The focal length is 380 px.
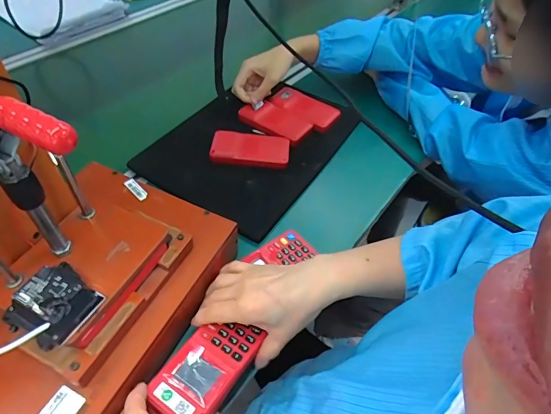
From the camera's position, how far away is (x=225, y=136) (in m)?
0.599

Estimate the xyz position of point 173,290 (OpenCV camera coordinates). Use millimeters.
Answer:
(-112, 91, 414)

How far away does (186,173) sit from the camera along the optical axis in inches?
23.03

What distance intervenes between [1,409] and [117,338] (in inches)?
3.96

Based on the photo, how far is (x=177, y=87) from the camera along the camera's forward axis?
37.63 inches

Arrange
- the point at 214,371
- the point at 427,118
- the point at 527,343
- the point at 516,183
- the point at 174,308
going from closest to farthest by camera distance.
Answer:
the point at 527,343, the point at 214,371, the point at 174,308, the point at 516,183, the point at 427,118

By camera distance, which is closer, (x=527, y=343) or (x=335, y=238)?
(x=527, y=343)

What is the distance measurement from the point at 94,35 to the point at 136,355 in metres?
0.745

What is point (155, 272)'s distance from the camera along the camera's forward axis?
382 mm

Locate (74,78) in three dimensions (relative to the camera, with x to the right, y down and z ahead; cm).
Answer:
(-47.8, -30.4, 89.6)

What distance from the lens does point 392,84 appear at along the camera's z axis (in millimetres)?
702

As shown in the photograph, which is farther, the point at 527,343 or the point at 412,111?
the point at 412,111

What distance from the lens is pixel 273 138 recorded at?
61.5 centimetres

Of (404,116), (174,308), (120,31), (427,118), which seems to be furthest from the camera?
(120,31)

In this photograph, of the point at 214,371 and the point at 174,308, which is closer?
the point at 214,371

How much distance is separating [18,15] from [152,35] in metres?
0.305

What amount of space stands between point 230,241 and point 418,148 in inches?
15.45

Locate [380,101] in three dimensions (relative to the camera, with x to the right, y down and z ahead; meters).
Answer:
(0.206, -0.207, 0.743)

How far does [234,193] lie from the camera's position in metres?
0.585

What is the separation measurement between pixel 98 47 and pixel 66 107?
0.547ft

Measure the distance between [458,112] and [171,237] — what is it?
486mm

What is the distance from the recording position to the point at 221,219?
1.470 ft

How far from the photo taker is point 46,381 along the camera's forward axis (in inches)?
12.75
